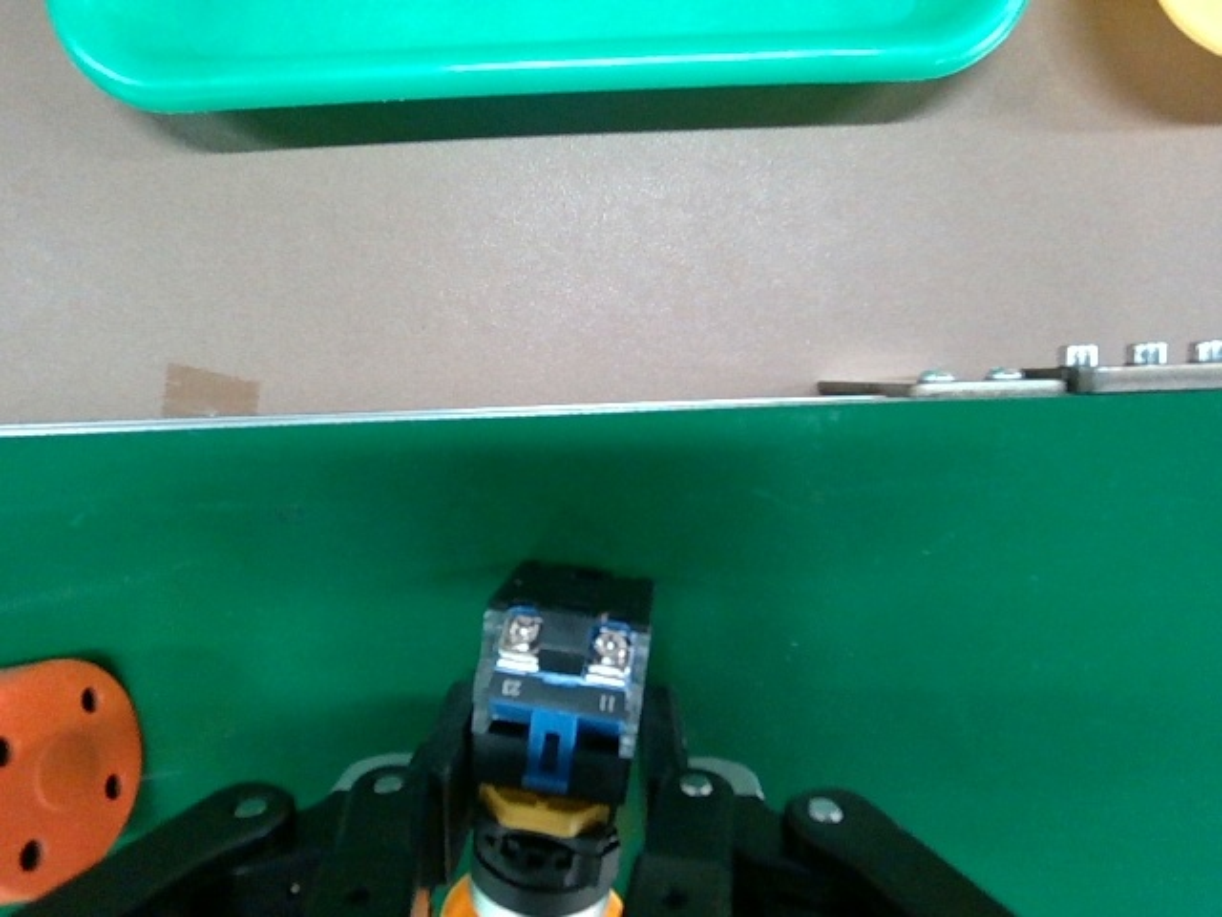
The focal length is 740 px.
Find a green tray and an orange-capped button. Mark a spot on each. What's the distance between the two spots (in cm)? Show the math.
Green tray: pixel (533, 48), depth ≈ 19.8 cm
Orange-capped button: pixel (556, 715), depth ≈ 12.3 cm
Gap in the image plane ≈ 15.4 cm
Depth gap = 19.8 − 12.3 = 7.5 cm
Straight-line distance = √(gap in the image plane² + depth gap²) = √(15.4² + 7.5²) = 17.1 cm
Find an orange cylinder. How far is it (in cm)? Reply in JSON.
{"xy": [60, 772], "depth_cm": 14.2}
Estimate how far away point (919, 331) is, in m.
0.22
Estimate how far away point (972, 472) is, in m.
0.15
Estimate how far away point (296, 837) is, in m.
0.11
